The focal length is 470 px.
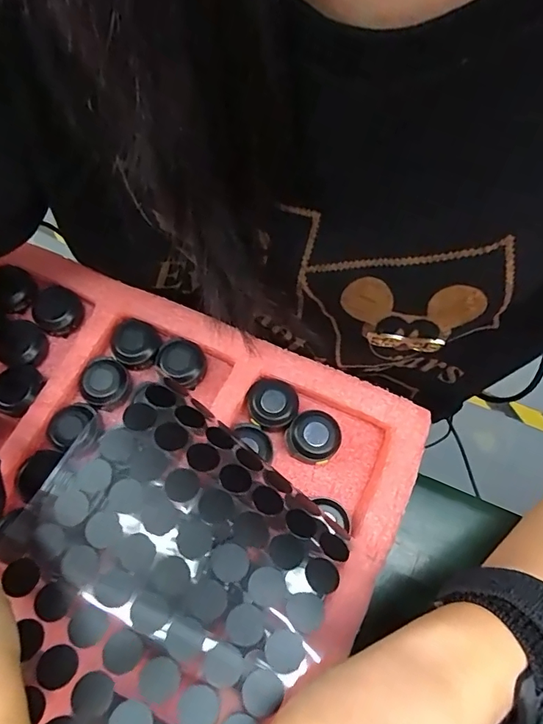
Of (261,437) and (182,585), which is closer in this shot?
(182,585)

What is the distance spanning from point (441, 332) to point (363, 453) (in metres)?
0.085

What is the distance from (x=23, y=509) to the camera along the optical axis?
0.239 meters

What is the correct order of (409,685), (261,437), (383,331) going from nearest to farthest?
1. (409,685)
2. (383,331)
3. (261,437)

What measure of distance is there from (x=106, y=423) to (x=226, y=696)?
0.558 ft

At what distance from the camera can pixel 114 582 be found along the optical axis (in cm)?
16.0

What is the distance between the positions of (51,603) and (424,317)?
0.188 meters

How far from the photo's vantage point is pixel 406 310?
0.209 meters

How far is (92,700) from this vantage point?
13.7 centimetres

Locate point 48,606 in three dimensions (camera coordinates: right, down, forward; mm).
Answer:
(-80, 89, 156)

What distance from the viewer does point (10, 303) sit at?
29.9 cm

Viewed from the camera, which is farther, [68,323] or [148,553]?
[68,323]

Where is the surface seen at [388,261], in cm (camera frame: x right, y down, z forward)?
(4.8, -3.9, 19.8)

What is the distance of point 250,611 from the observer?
0.155 metres

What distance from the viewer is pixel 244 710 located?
5.49 inches

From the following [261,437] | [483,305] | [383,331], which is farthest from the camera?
[261,437]

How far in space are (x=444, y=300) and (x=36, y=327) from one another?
0.238 meters

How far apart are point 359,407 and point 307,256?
0.095 metres

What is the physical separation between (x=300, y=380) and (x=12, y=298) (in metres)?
0.190

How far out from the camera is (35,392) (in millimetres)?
271

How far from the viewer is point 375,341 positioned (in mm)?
235

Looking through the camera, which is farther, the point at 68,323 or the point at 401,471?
the point at 68,323

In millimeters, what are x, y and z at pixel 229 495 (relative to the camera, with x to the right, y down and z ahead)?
(-16, 54, 178)
